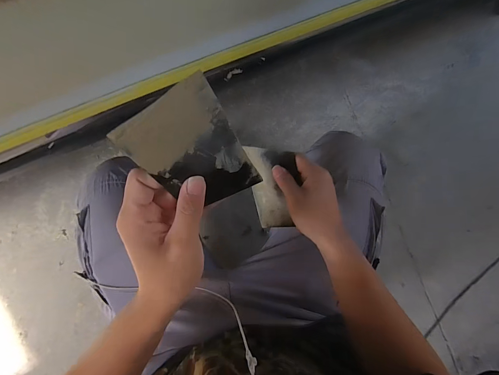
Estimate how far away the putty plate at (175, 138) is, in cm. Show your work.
Edge pixels: (153, 102), (211, 204)
Actual size ≈ 9.6 cm
Apparent size = √((211 - 153)² + (204 - 102)²) = 117 px
Focal length ≈ 280 px
Distance = focal length · actual size / apparent size = 280 · 9.6 / 117 = 23.0 cm
